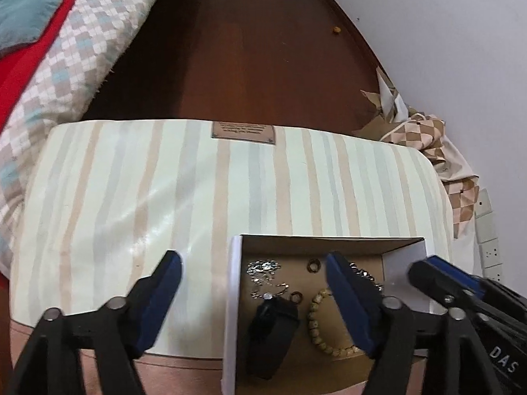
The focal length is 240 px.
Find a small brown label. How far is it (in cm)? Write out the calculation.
Location: (243, 132)
Edge pixels: (212, 128), (276, 135)
Size in pixels = √((276 - 212)² + (135 - 128)²) = 64 px
Actual size ≈ 7.5 cm
Depth = focal length · actual size / size in pixels = 240 · 7.5 / 64 = 28.1 cm
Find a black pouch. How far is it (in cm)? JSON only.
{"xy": [272, 336], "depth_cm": 15.2}
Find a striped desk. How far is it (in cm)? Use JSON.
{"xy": [155, 205], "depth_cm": 22.7}
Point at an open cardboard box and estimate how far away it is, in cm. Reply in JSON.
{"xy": [235, 300], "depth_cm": 14.2}
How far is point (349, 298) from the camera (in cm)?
8.6
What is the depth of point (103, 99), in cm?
80.1
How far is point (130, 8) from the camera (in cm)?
39.4
